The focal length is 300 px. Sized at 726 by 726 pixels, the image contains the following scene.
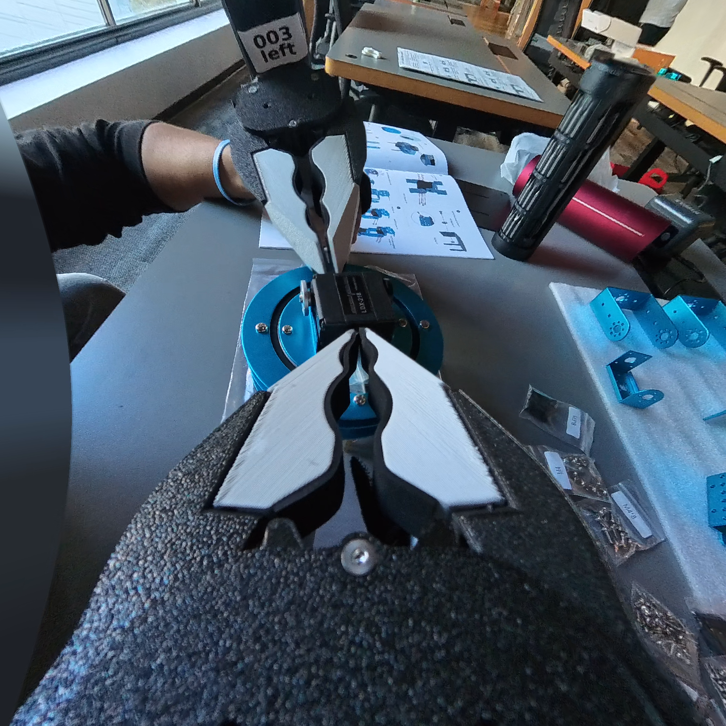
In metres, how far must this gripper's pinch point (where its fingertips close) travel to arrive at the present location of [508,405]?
0.17

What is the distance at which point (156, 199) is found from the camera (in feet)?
1.18

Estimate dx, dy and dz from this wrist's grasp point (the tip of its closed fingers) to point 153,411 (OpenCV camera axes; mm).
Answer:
(-146, 49, 60)

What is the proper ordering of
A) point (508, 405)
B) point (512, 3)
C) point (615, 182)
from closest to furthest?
point (508, 405) < point (615, 182) < point (512, 3)

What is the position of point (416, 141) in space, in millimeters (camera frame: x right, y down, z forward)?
(96, -394, 542)

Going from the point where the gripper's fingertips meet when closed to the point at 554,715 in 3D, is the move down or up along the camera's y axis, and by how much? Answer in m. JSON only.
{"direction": "down", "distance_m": 0.058}

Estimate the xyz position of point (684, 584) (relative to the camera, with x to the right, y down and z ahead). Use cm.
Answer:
(21.0, 14.5, 19.9)

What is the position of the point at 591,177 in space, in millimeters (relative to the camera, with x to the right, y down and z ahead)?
(361, -292, 480)

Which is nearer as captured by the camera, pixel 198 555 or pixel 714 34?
pixel 198 555

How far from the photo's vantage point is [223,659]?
0.04 m

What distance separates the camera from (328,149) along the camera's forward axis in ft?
0.65

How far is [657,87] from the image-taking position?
1393 mm

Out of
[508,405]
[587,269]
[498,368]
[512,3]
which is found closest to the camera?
[508,405]

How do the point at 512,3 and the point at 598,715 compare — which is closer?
the point at 598,715

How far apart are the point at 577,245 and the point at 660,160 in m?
3.99

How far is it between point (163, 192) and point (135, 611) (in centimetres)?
43.4

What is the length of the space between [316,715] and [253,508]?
1.33 inches

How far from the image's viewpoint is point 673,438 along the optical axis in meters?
0.26

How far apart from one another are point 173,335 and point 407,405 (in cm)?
23.6

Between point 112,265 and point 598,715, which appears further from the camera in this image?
point 112,265

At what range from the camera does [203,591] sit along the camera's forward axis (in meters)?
0.05

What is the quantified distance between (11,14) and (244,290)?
7.978 feet

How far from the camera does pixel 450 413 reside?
3.39 inches

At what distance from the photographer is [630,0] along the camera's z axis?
8.879 feet

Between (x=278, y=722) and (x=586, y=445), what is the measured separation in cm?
28.6

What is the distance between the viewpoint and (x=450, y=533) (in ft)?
0.19

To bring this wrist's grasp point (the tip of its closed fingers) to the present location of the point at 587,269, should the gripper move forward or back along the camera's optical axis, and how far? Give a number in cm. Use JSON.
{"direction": "forward", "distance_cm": 25.2}
